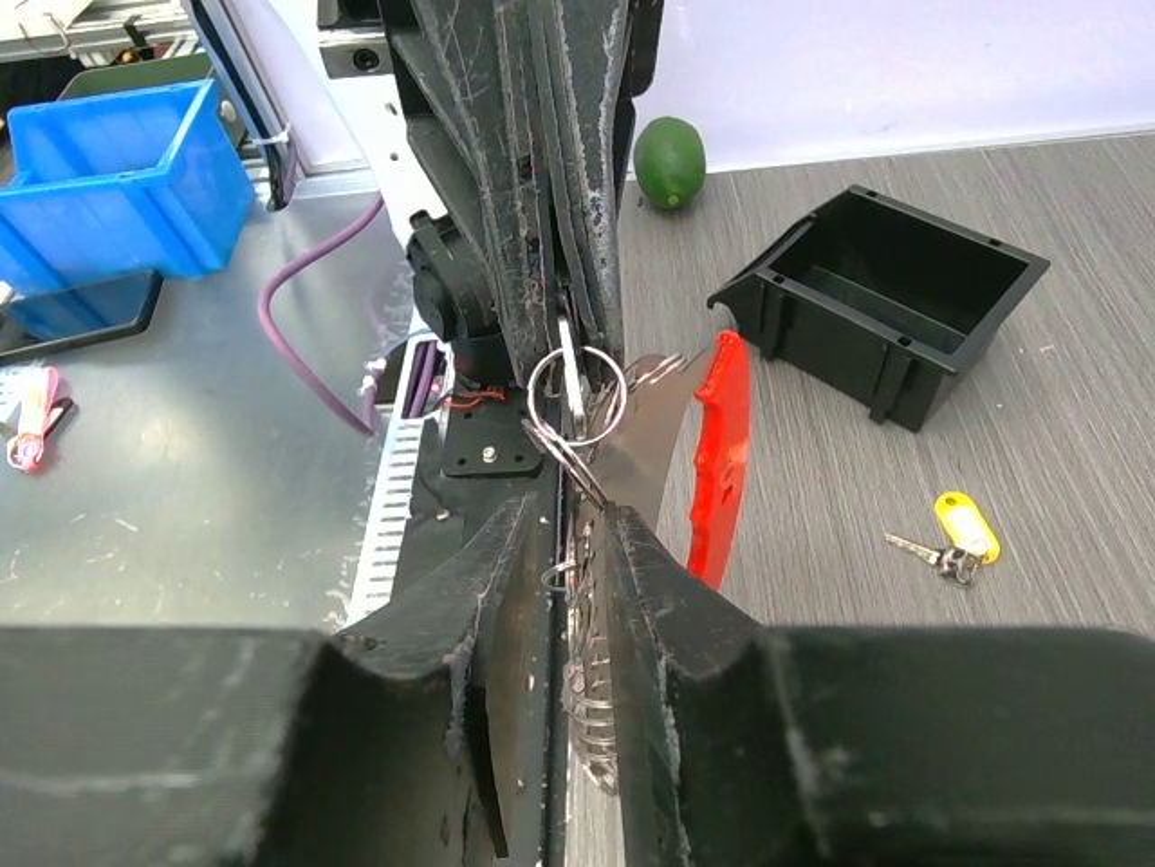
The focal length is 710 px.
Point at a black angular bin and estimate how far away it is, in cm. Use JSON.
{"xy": [879, 297], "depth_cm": 53.9}
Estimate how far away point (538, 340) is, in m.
0.128
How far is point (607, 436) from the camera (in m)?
0.131
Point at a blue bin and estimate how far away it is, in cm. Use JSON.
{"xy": [130, 181], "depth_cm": 56.2}
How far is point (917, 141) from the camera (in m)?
0.664
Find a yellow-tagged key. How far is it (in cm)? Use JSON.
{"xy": [968, 531], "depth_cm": 41.6}
